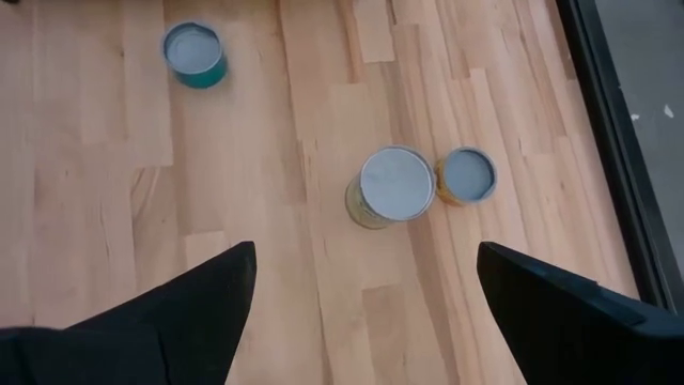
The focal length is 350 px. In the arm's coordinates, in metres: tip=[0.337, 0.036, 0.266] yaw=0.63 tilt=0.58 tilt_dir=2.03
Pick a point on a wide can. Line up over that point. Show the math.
Wide can: at (393, 187)
Going straight down, the gripper lands at: (320, 267)
Offset right in the image ≈ 0.059 m
Offset up in the image ≈ 0.069 m
Image right, in the arm's axes = (cos(yaw), sin(yaw)) = (cos(0.63), sin(0.63)) = (0.808, 0.589)
Image up, in the arm's axes = (-sin(yaw), cos(yaw)) = (-0.589, 0.808)
Move = offset right × image right + offset up × image up = 0.059 × (0.808, 0.589) + 0.069 × (-0.589, 0.808) = (0.007, 0.091) m
Goal = tip + move = (0.337, 0.036) + (0.007, 0.091) = (0.344, 0.127) m
Distance to move = √(0.007² + 0.091²) = 0.091 m
Lined up before moving (within 0.02 m)? 0.091 ≥ 0.02, so no
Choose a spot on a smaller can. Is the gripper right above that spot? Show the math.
Smaller can: at (467, 176)
Going straight down, the gripper lands at: (320, 267)
Offset right in the image ≈ 0.164 m
Offset up in the image ≈ 0.101 m
Image right, in the arm's axes = (cos(yaw), sin(yaw)) = (cos(0.63), sin(0.63)) = (0.808, 0.589)
Image up, in the arm's axes = (-sin(yaw), cos(yaw)) = (-0.589, 0.808)
Move = offset right × image right + offset up × image up = 0.164 × (0.808, 0.589) + 0.101 × (-0.589, 0.808) = (0.073, 0.178) m
Goal = tip + move = (0.337, 0.036) + (0.073, 0.178) = (0.410, 0.214) m
Distance to move = √(0.073² + 0.178²) = 0.192 m
Lined up (within 0.02 m)? 0.192 ≥ 0.02, so no
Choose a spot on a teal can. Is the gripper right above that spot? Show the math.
Teal can: at (192, 54)
Going straight down, the gripper lands at: (320, 267)
Offset right in the image ≈ -0.145 m
Offset up in the image ≈ 0.228 m
Image right, in the arm's axes = (cos(yaw), sin(yaw)) = (cos(0.63), sin(0.63)) = (0.808, 0.589)
Image up, in the arm's axes = (-sin(yaw), cos(yaw)) = (-0.589, 0.808)
Move = offset right × image right + offset up × image up = -0.145 × (0.808, 0.589) + 0.228 × (-0.589, 0.808) = (-0.251, 0.099) m
Goal = tip + move = (0.337, 0.036) + (-0.251, 0.099) = (0.086, 0.135) m
Distance to move = √((-0.251)² + 0.099²) = 0.270 m
Lined up (within 0.02 m)? 0.270 ≥ 0.02, so no
